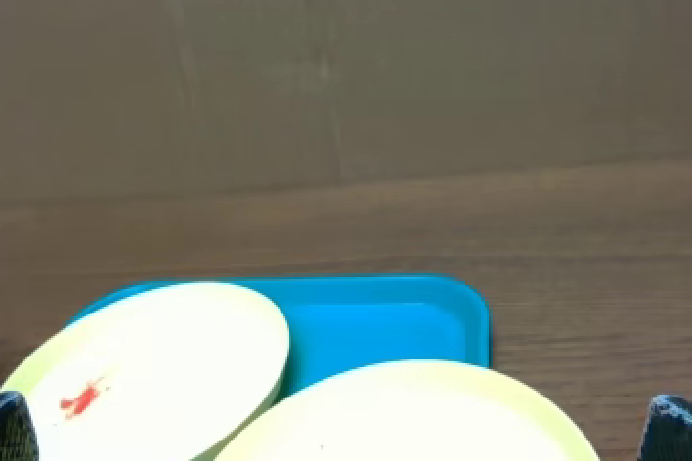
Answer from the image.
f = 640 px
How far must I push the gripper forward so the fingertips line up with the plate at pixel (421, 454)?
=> Estimated 163 millimeters.
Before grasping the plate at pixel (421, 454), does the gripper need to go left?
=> nope
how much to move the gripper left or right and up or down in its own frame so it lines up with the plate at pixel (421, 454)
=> Move the gripper 42 millimeters to the right and 177 millimeters down.
